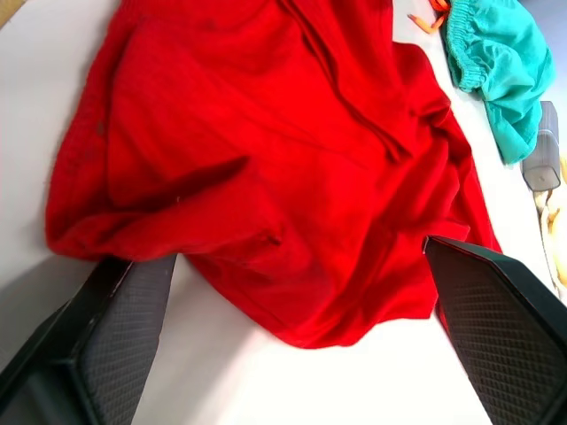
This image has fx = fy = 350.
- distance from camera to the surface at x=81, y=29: 10.2 cm
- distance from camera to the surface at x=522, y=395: 6.4 cm
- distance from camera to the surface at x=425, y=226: 20.3 cm
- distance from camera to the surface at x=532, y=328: 6.1 cm
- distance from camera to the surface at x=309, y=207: 15.5 cm
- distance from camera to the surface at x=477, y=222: 28.5 cm
